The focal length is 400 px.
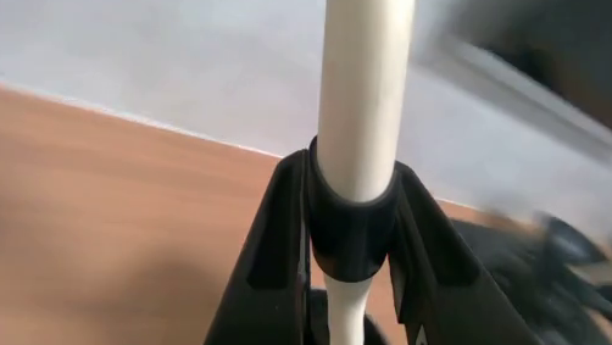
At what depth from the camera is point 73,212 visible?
18.90 inches

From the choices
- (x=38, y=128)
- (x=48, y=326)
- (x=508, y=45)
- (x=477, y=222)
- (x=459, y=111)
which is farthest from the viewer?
(x=477, y=222)

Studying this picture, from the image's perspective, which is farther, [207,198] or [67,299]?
[207,198]

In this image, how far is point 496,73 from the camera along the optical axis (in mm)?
694

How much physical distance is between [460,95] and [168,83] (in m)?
0.562

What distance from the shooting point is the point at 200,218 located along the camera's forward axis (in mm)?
580

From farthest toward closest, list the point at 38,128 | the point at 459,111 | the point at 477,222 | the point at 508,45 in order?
the point at 477,222
the point at 459,111
the point at 508,45
the point at 38,128

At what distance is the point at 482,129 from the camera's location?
90.5cm

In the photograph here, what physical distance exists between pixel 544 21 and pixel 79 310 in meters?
0.745

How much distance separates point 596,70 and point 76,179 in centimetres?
73.8

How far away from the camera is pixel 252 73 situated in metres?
0.671

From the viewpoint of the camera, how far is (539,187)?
116.6 centimetres

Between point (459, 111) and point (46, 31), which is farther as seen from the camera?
point (459, 111)

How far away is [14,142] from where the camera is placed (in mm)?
499

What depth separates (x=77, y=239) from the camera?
46.0 cm

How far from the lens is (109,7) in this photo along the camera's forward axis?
0.548 metres

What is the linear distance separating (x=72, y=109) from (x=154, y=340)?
364 millimetres

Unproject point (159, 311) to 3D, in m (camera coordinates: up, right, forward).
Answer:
(-0.161, -0.169, 0.454)

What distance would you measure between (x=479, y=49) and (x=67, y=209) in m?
0.650

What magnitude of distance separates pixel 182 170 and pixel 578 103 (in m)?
0.623

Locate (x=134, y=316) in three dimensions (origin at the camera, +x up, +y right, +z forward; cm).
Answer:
(-16.0, -19.0, 43.5)

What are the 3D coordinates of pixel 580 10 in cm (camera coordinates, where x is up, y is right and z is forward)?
(22.0, 37.3, 52.8)
